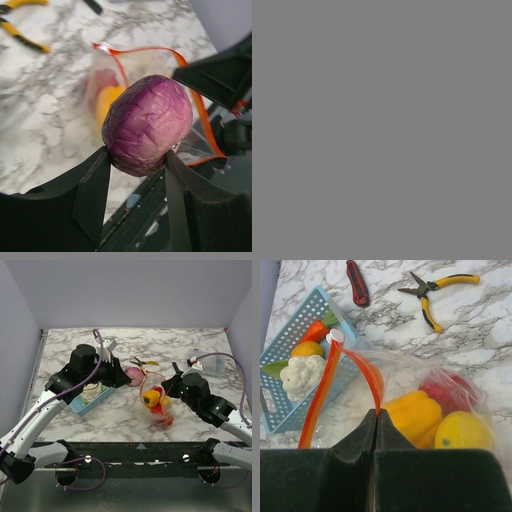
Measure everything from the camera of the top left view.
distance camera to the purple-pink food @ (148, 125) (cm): 12.3
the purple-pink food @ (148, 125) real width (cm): 6.9
